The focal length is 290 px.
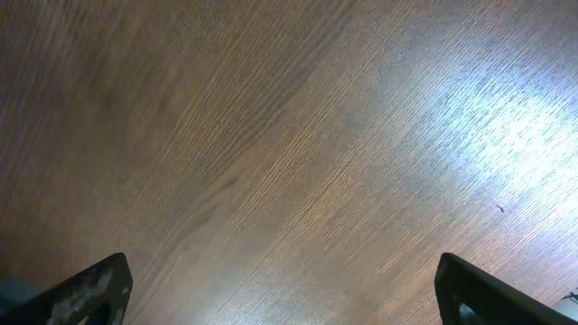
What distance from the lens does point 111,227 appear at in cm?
29.8

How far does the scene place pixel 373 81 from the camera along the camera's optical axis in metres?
0.247

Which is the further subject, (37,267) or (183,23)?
(37,267)

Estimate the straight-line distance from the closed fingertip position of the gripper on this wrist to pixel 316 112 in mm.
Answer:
181

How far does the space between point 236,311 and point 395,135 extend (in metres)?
0.261

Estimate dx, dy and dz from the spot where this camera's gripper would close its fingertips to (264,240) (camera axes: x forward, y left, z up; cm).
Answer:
(20.8, 2.3, -4.7)

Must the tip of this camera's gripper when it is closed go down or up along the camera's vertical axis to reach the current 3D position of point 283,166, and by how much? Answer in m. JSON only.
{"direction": "up", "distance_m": 0.030}

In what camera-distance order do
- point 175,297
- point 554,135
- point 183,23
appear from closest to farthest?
point 183,23, point 554,135, point 175,297

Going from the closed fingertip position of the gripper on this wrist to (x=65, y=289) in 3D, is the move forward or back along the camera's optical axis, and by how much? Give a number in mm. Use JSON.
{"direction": "back", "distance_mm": 28}

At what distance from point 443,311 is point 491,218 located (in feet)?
0.856

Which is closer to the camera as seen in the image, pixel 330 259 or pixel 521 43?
pixel 521 43

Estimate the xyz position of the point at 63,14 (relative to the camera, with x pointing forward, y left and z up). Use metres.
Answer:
(0.230, 0.176, 0.116)

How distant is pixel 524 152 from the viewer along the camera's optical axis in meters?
0.267

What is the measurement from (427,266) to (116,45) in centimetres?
36.6

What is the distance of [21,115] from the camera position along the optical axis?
0.259 m

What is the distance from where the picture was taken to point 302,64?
242mm

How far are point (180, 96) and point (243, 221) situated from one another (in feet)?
0.438

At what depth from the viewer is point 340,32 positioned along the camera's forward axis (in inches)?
9.18

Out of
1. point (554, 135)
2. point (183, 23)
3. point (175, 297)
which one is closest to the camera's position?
point (183, 23)

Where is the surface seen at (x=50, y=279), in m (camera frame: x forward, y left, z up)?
(0.323, 0.263, -0.131)

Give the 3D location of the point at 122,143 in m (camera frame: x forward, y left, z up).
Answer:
(0.267, 0.150, 0.017)

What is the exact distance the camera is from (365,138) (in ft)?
0.866

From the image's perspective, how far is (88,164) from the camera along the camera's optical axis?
10.82 inches

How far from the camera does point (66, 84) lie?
0.816 ft

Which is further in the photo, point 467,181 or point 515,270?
point 515,270

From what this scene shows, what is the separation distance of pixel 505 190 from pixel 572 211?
7.5 cm

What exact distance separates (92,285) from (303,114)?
0.207 metres
